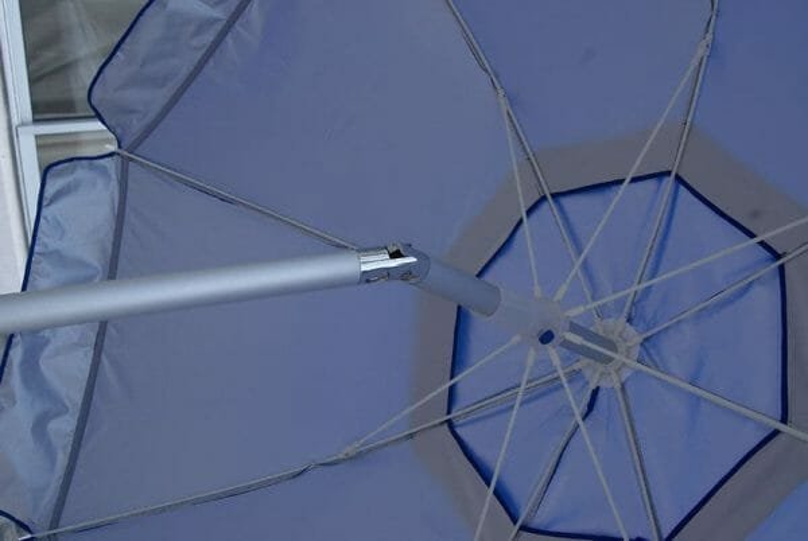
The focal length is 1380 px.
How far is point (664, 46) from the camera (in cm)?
222.9
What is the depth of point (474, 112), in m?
2.404
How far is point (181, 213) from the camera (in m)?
2.457
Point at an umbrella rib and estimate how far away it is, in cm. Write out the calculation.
Location: (632, 171)
Opposite edges: (556, 300), (704, 39)
Size in the image = √((704 − 556)² + (300 − 39)²) = 300 px
Physical size ≈ 48.0 cm
Distance from the camera = focal length × physical size / size in the image = 1380 × 48.0 / 300 = 220.8 cm
